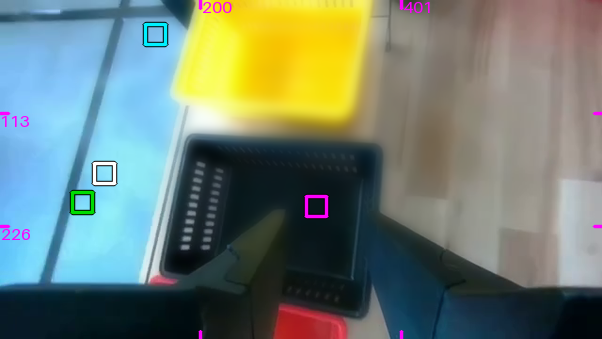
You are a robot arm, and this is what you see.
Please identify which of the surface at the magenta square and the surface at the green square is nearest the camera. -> The surface at the magenta square
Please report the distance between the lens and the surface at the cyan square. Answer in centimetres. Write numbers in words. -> One hundred sixty-three centimetres
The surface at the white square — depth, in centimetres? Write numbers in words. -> One hundred fifty-three centimetres
